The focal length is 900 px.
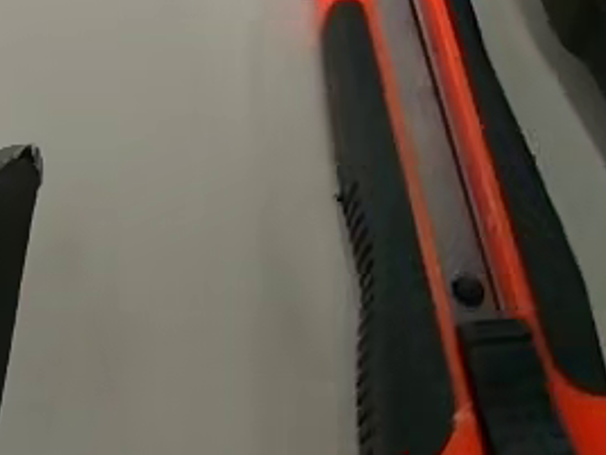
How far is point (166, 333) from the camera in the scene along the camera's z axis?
13.9cm

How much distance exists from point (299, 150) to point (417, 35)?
3.3 centimetres

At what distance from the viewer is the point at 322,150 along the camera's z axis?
0.160 metres

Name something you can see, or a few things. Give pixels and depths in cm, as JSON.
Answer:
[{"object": "knife", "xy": [446, 311], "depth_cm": 13.7}]

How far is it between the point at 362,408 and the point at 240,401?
0.059ft

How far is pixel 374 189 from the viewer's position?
0.491ft

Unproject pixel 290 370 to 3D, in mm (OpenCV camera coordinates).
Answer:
(-2, 22, 140)

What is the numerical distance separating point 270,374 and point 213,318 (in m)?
0.012

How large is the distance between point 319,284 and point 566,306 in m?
0.038

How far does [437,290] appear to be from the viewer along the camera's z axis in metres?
0.138

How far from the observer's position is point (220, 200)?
0.501 ft

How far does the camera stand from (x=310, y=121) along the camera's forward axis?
0.537 feet

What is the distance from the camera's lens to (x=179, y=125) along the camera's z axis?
0.159 m

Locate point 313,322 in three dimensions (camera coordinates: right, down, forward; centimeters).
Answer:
(0.1, 1.5, 14.5)

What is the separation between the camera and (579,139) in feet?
0.566
